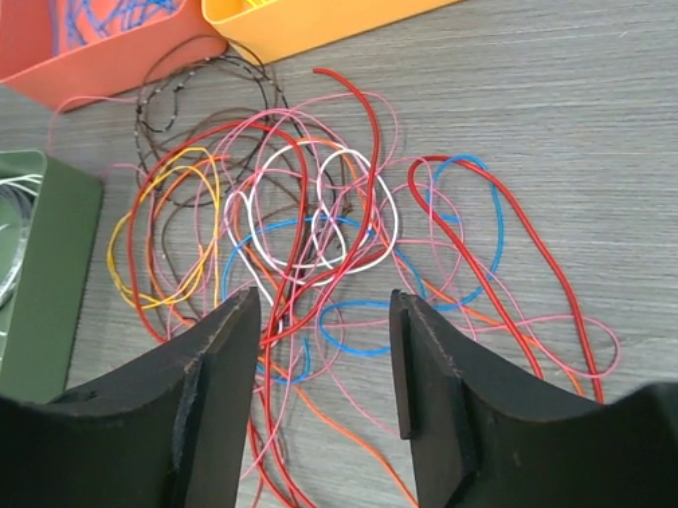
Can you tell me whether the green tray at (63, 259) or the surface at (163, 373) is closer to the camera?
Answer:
surface at (163, 373)
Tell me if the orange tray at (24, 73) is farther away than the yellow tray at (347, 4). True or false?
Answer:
True.
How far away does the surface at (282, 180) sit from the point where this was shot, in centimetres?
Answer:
36.5
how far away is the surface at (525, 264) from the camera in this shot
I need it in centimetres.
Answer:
30.1
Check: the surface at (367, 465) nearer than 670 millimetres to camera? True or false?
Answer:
True.
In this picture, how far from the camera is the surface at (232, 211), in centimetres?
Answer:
37.2
